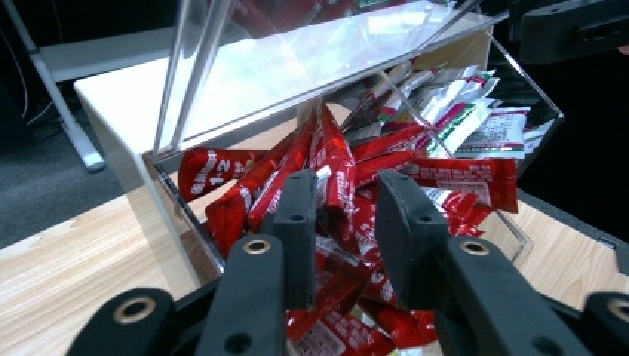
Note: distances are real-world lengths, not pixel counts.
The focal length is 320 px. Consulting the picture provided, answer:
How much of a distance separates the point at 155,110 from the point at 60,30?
189.9cm

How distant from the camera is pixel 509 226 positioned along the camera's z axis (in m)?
0.30

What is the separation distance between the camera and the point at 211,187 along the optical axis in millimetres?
134

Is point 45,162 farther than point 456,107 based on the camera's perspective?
Yes

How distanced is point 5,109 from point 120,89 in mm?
1494

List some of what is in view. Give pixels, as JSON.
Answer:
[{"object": "raised clear lid", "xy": [297, 60]}]

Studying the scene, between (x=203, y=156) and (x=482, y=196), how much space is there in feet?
0.41

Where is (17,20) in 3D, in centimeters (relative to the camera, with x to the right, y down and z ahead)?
(-111.8, -59.6, 120.7)

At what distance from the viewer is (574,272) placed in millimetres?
378

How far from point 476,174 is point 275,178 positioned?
0.09 metres

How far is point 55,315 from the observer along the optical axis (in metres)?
0.30

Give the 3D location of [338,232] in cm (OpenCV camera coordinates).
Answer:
(0.7, 1.6, 9.6)

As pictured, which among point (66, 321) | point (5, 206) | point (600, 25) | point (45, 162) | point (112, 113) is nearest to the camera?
point (112, 113)

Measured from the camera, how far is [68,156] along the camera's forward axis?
1414 mm

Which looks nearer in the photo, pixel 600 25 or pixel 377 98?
pixel 600 25

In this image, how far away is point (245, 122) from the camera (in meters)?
0.11

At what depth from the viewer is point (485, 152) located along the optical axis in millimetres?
203

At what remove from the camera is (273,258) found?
0.204 feet
